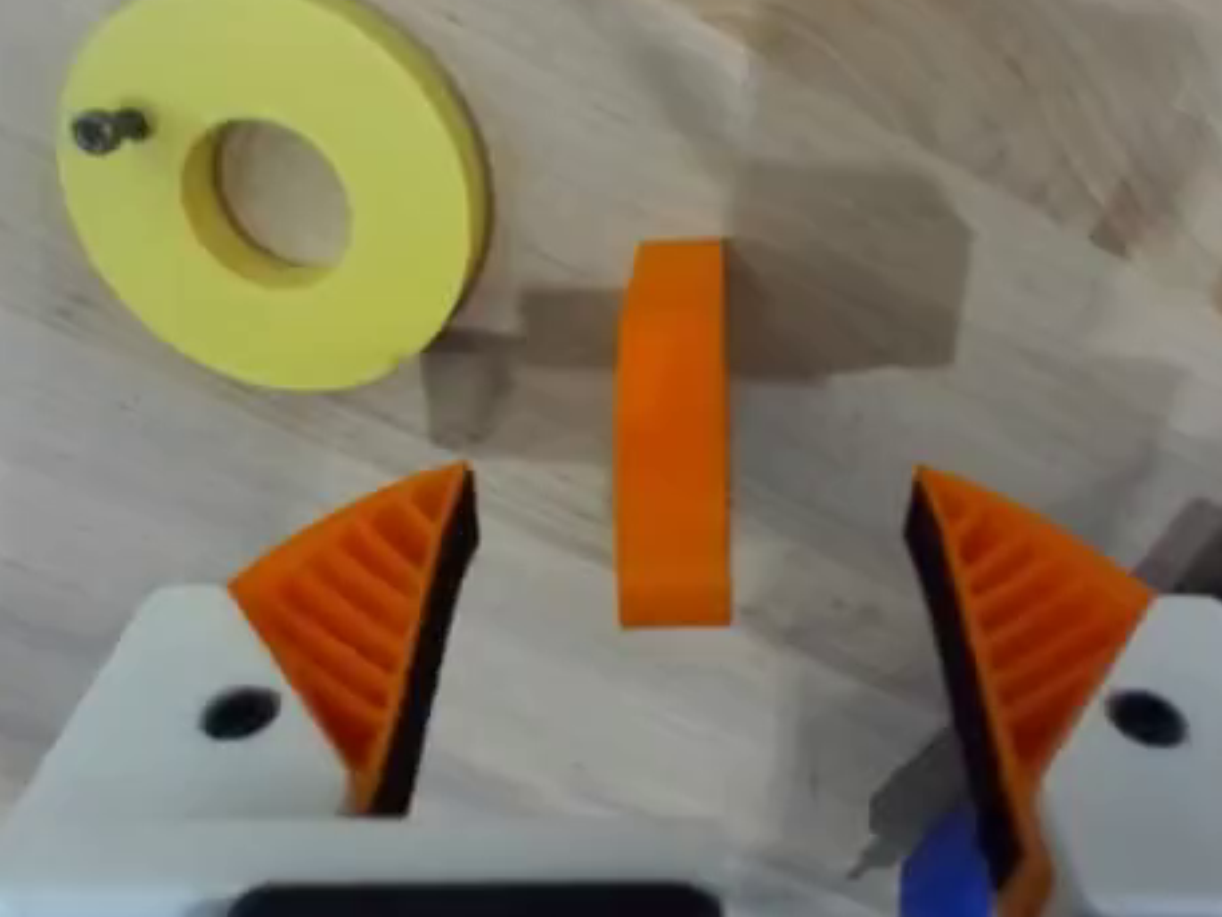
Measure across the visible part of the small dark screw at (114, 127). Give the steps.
Physical size ≈ 1.5 cm
Opposite edges: (73, 138), (146, 120)
Size in the image = √((146 - 73)² + (138 - 120)²) = 75 px
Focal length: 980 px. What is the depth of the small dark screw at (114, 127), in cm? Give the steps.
Distance from the camera = focal length × physical size / size in the image = 980 × 1.5 / 75 = 19.6 cm
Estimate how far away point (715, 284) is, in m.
0.199
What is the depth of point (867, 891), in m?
0.343
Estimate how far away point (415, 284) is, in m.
0.218
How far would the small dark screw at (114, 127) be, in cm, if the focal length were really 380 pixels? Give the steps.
Distance from the camera = focal length × physical size / size in the image = 380 × 1.5 / 75 = 7.6 cm
